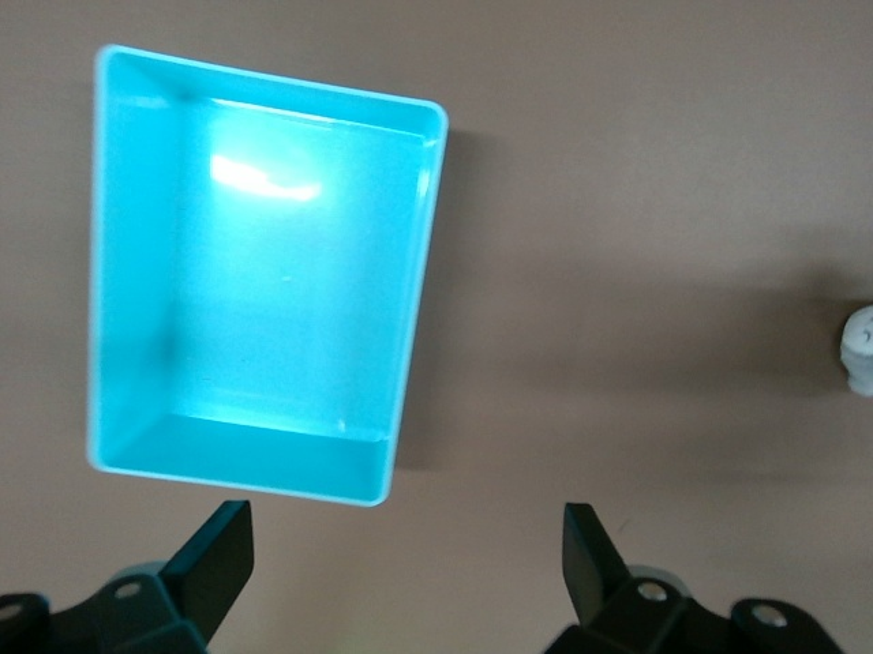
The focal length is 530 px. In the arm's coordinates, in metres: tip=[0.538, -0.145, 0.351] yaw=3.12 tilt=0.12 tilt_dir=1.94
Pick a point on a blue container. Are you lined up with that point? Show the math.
Blue container: pixel (265, 203)
Where the gripper would land: (412, 348)
Gap right in the image ~ -0.131 m
Gap up in the image ~ 0.116 m
Image right, in the arm's axes = (cos(yaw), sin(yaw)) = (cos(3.12), sin(3.12)) = (-1.000, 0.022)
Image up, in the arm's axes = (-sin(yaw), cos(yaw)) = (-0.022, -1.000)
Move = gap right * image right + gap up * image up = -0.131 * (-1.000, 0.022) + 0.116 * (-0.022, -1.000) = (0.128, -0.119) m
Target = tip + move = (0.538, -0.145) + (0.128, -0.119) = (0.666, -0.264) m
Length of the move = sqrt(0.128**2 + (-0.119)**2) = 0.175 m
Lined up (within 0.02 m)? 0.175 >= 0.02, so no
